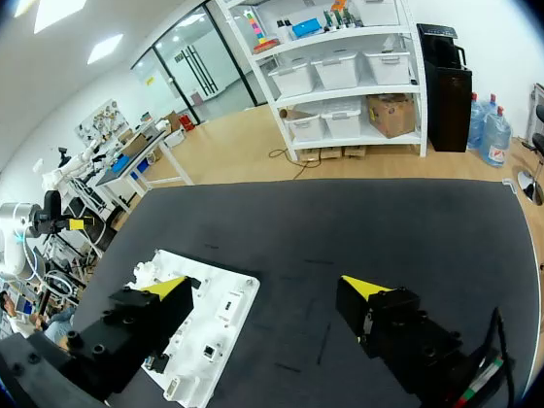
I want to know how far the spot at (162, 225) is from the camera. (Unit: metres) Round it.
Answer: Looks like 0.53 metres.
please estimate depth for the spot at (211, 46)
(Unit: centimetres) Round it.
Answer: The camera is 236 centimetres from the spot at (211, 46).
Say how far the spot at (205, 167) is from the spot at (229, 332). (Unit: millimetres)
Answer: About 2171 millimetres, straight-line.
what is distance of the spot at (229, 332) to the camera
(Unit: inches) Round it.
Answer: The camera is 10 inches from the spot at (229, 332).
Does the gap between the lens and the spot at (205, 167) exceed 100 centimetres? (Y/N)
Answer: Y
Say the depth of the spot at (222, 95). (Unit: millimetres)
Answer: Around 3047 millimetres.
